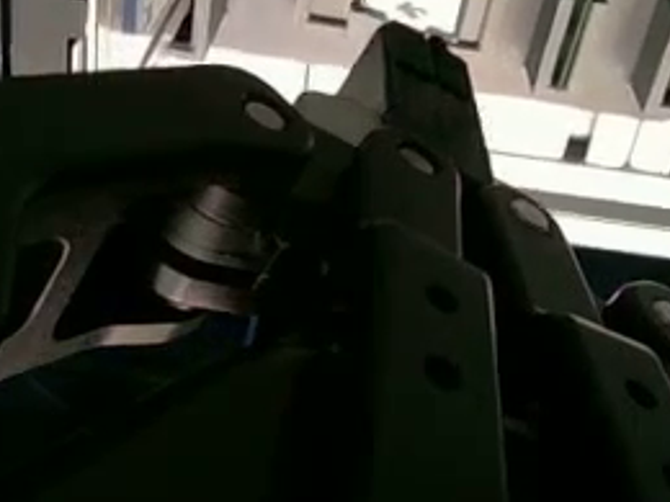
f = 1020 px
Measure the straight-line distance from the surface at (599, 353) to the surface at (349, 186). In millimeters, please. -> around 34 mm
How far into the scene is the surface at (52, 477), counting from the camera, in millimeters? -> around 72 mm
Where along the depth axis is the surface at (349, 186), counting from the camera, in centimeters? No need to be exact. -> around 12 cm
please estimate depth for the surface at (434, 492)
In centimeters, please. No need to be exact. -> around 8 cm
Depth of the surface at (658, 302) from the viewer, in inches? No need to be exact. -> around 5 in
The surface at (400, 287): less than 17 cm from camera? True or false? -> true
